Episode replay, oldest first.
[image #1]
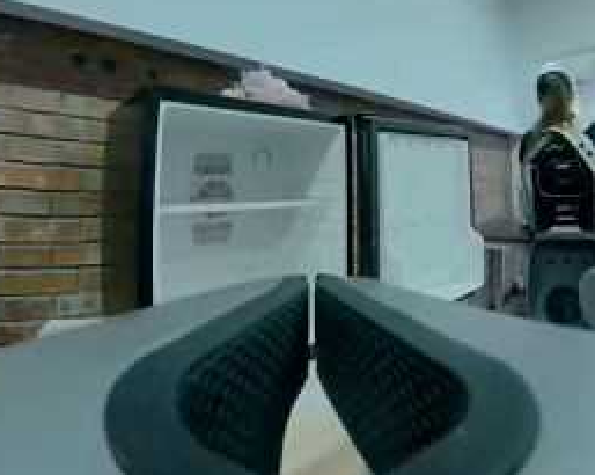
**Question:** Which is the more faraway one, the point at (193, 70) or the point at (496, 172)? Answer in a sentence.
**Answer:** It would be the point at (496, 172).

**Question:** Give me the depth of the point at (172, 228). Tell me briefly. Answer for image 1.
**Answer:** About 72.7 centimeters from the camera.

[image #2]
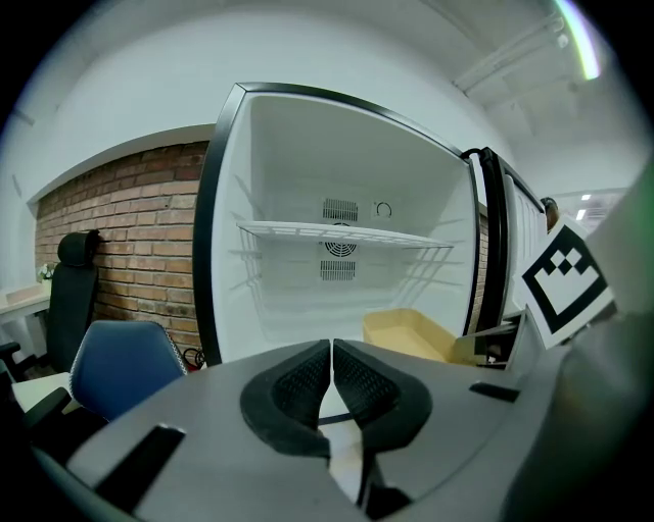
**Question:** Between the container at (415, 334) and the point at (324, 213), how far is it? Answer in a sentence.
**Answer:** That's roughly 31.9 centimeters.

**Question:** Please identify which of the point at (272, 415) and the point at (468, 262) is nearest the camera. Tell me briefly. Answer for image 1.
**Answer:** Looks like the point at (272, 415).

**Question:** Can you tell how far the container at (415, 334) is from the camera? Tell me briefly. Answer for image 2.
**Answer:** 23.0 centimeters from the camera.

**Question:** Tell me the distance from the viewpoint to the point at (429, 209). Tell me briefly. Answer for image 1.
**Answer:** Depth: 82.1 centimeters.

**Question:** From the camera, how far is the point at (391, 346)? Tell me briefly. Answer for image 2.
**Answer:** About 21.1 centimeters.

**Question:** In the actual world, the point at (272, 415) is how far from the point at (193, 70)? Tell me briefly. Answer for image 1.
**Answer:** Somewhere around 95.2 centimeters.

